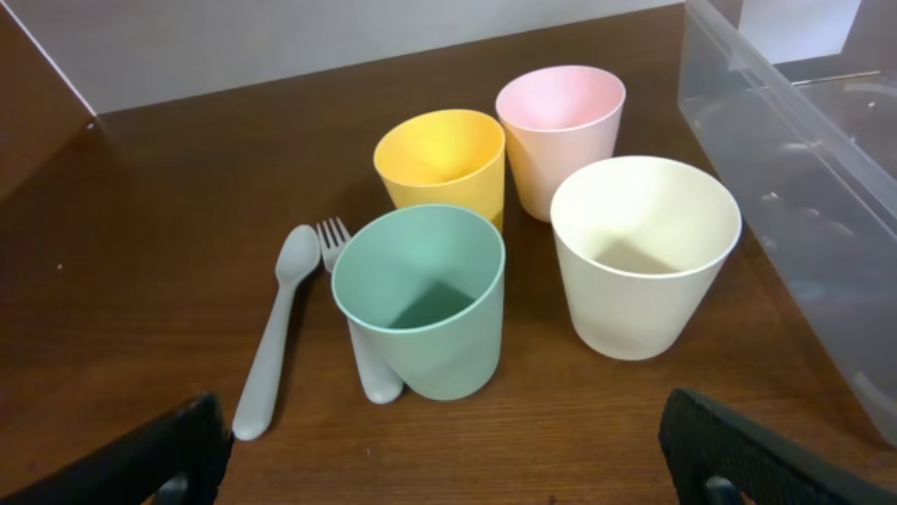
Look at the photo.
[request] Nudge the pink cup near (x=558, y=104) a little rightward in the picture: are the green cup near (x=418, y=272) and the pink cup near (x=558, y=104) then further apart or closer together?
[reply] Further apart.
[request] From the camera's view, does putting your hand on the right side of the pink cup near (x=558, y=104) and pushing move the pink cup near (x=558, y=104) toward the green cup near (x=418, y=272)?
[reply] Yes.
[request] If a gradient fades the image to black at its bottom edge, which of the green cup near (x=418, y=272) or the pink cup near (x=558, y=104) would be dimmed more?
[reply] The green cup.
